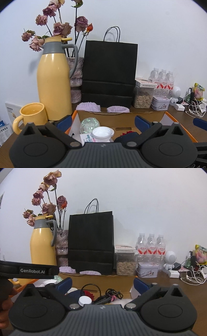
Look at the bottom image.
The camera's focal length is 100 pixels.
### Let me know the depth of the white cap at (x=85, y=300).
19 centimeters

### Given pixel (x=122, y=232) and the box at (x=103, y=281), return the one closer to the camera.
the box at (x=103, y=281)

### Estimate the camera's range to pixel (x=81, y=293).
22 centimeters

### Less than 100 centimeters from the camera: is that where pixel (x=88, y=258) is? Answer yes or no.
yes

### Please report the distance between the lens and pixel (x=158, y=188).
45 centimeters

